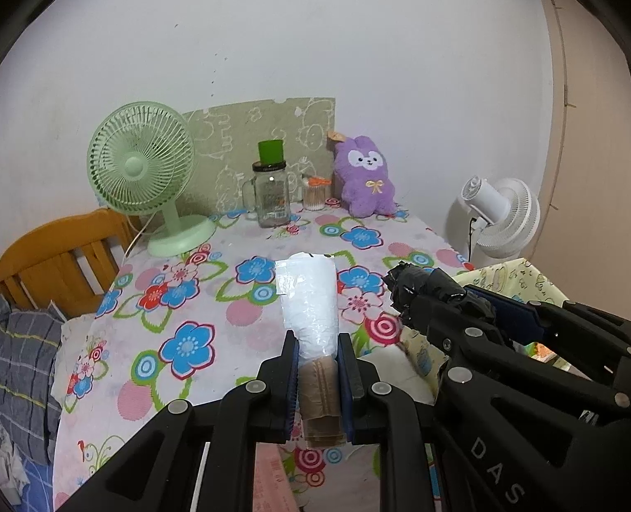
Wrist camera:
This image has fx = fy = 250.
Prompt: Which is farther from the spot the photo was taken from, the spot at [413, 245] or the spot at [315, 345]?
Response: spot at [413, 245]

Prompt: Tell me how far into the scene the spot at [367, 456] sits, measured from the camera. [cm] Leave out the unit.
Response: 17.7

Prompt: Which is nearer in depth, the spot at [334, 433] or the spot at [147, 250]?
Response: spot at [334, 433]

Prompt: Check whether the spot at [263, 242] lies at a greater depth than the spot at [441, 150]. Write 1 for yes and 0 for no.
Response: 0

